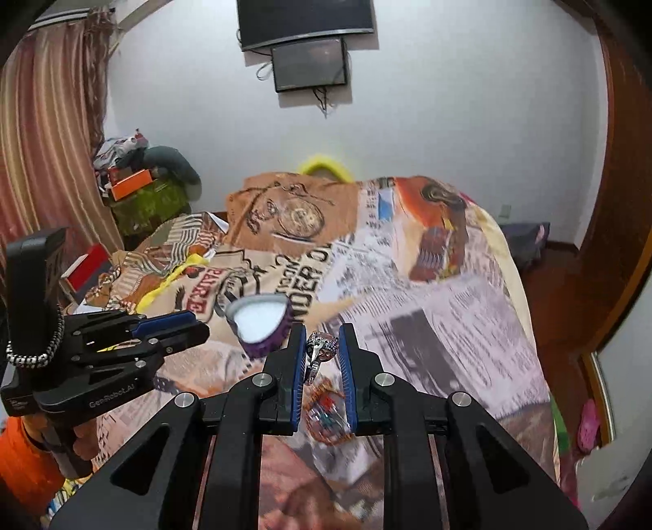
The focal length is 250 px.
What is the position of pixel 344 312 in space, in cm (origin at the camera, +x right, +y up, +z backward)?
(3.6, -5.8, -33.3)

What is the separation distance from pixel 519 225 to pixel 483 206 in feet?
0.888

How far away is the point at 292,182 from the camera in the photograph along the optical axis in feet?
2.465

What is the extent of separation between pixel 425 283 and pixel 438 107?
119.7 cm

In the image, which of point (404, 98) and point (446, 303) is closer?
point (446, 303)

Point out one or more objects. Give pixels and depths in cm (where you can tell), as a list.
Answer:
- box [261,322]: 34.5 cm
- curtain [45,143]

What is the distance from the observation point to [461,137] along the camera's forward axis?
1099 mm

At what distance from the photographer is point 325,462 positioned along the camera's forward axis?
162 millimetres

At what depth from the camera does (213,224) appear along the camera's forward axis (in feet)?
3.339

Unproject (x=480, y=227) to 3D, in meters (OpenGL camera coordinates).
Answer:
(0.414, 0.107, -0.539)

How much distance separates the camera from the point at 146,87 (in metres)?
1.162

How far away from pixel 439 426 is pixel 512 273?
1.841 ft

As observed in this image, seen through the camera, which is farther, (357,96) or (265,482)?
(357,96)

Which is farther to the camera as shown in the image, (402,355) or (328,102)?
(328,102)

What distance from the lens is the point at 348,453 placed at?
0.169 meters

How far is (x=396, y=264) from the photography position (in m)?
0.464

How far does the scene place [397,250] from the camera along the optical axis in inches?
19.29

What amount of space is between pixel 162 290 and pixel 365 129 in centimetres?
125.9
